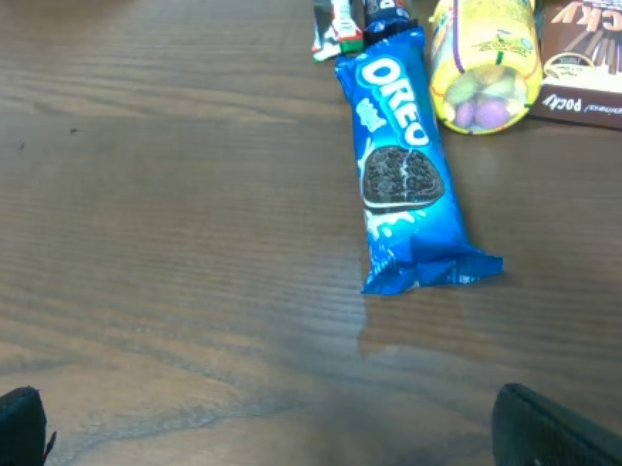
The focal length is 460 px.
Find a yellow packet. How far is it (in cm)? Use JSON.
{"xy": [486, 64], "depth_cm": 23.3}
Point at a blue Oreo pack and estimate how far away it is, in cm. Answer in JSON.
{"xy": [405, 162], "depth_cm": 21.3}
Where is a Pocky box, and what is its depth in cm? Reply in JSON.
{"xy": [607, 57], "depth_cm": 25.6}
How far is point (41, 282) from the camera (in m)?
0.253
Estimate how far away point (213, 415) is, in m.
0.200
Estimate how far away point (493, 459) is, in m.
0.177
